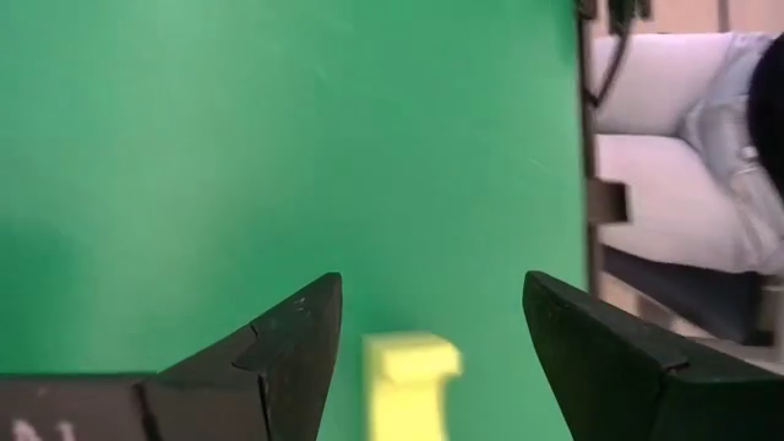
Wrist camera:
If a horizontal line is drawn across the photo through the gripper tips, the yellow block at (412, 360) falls below it.
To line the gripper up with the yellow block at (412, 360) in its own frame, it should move 0.4 cm left and 4.7 cm down.
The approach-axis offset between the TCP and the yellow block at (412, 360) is 3.0 cm.
